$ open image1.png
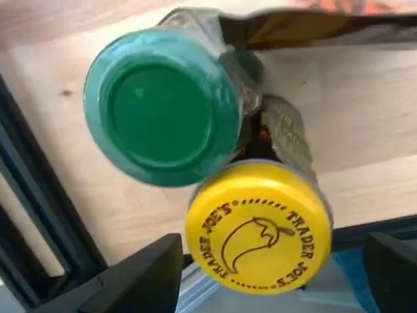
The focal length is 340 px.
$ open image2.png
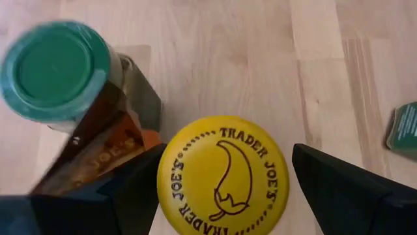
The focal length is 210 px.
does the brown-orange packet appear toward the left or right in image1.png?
right
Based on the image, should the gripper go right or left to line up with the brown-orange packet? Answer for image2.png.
left
